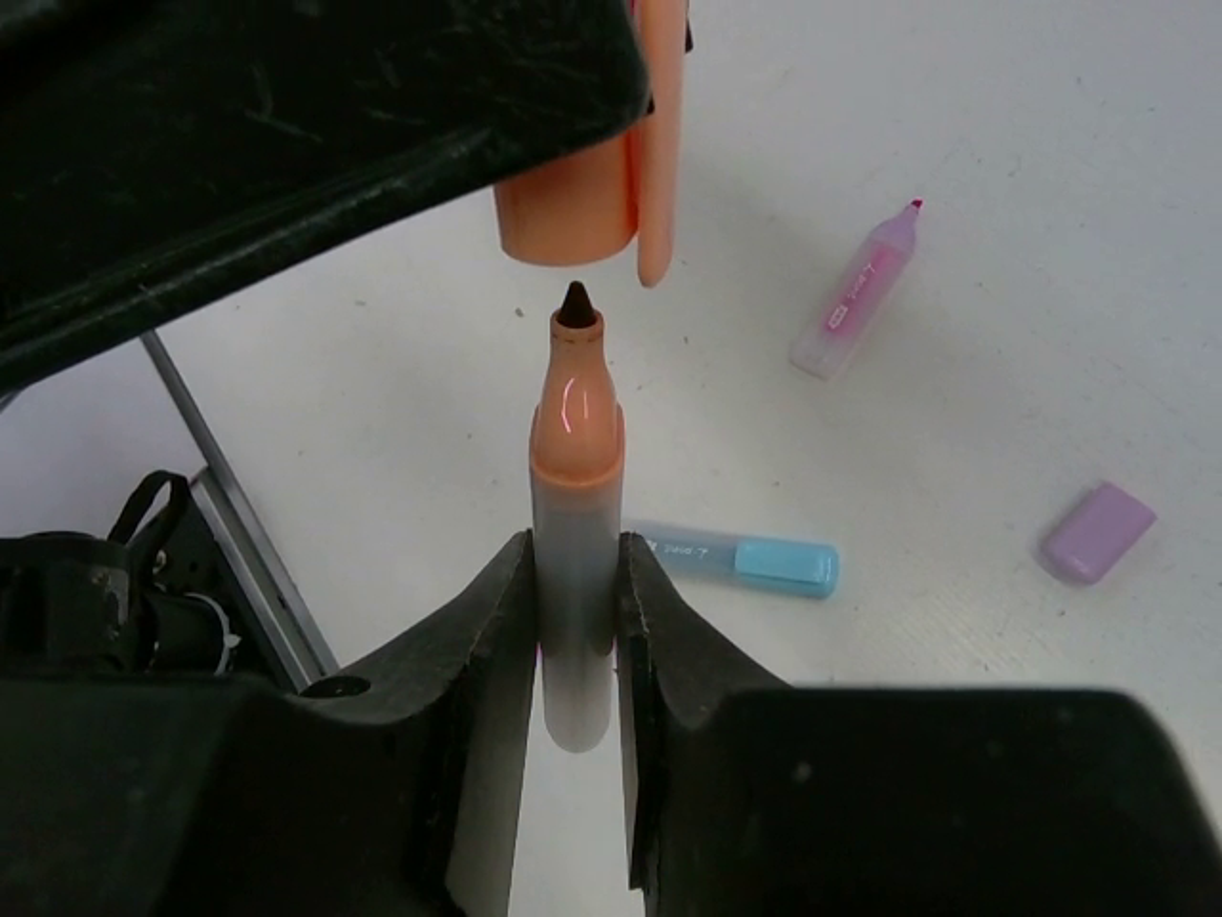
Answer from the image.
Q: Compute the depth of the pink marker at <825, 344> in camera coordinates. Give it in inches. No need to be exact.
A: I'd say 14 in.
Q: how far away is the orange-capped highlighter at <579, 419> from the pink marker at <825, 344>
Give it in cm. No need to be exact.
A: They're about 29 cm apart.
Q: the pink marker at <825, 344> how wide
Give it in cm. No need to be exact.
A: Just about 2 cm.
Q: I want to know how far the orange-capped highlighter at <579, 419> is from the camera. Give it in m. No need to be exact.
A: I'd say 0.10 m.
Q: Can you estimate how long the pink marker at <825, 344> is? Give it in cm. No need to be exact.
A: Estimated 10 cm.
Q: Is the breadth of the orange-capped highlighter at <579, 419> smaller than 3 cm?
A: Yes.
